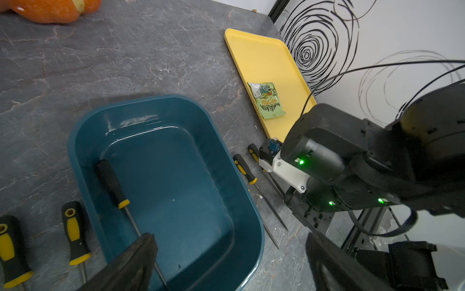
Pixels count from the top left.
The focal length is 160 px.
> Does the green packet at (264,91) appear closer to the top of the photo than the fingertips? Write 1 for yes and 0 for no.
1
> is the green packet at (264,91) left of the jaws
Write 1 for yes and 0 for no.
0
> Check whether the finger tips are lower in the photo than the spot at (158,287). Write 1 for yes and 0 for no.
0
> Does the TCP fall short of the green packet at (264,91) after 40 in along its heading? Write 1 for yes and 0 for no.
0
